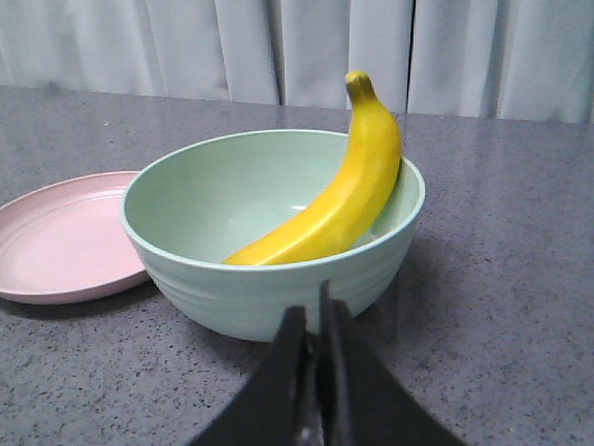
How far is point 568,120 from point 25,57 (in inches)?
34.69

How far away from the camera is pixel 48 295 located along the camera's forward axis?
1.186 ft

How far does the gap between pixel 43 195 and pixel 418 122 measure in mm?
476

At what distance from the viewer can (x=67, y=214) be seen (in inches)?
19.66

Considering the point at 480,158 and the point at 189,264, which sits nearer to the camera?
the point at 189,264

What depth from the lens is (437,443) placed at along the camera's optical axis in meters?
0.06

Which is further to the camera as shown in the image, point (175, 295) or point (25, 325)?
point (25, 325)

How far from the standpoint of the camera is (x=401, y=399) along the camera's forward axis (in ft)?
0.25

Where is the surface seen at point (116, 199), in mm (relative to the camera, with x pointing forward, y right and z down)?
(517, -182, -24)

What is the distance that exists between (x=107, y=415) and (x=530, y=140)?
1.837 feet

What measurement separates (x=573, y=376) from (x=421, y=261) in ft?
0.46

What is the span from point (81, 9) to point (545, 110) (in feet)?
2.36

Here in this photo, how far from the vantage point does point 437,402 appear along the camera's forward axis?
0.30 meters

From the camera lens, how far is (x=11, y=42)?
2.910 feet

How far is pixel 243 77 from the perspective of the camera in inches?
30.81

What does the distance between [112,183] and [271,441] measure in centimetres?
50.1

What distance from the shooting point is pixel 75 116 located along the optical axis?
2.551 ft

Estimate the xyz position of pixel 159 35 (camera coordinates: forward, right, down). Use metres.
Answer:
(0.790, -0.214, -0.292)

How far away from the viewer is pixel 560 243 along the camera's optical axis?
1.420 ft

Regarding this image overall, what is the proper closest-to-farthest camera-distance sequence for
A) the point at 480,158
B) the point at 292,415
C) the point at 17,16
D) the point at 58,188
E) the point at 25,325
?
the point at 292,415 < the point at 25,325 < the point at 58,188 < the point at 480,158 < the point at 17,16

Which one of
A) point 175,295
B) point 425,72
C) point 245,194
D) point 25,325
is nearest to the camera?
point 175,295

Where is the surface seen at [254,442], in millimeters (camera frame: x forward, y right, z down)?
(66, -5, 28)

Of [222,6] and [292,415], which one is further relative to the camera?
[222,6]
